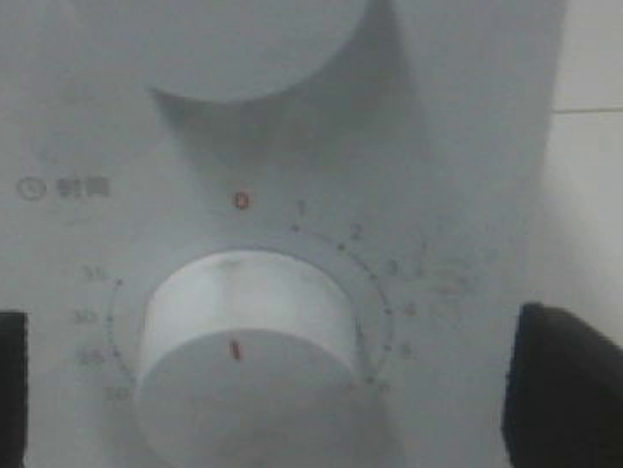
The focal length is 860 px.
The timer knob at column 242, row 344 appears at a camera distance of 13 cm.
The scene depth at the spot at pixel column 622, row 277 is 33 cm.
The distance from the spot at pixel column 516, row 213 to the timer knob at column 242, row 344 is 5 cm.
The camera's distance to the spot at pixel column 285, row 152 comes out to 13 cm.
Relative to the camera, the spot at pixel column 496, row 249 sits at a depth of 14 cm.
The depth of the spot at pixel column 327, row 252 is 14 cm.
